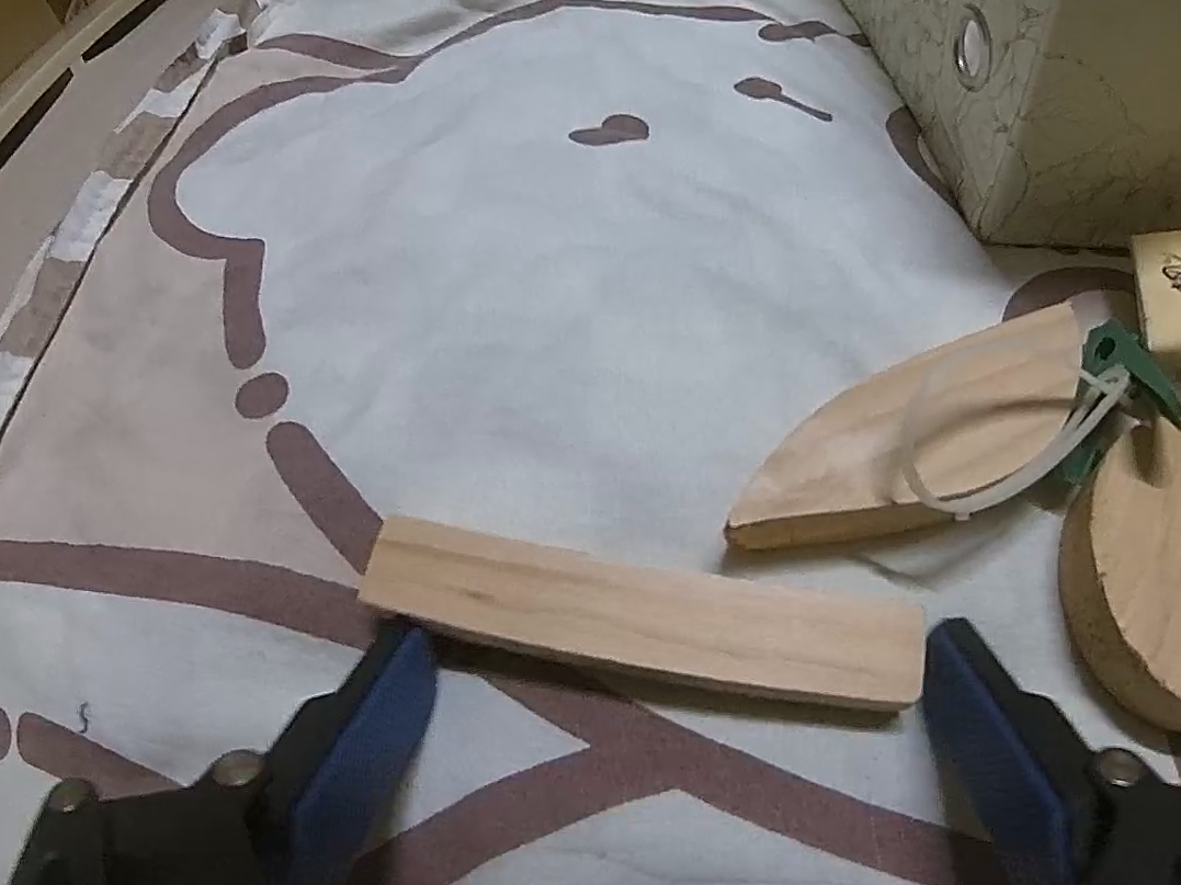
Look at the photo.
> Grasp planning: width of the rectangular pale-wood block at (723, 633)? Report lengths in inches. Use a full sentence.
To grasp the rectangular pale-wood block at (723, 633), the gripper must open about 0.7 in.
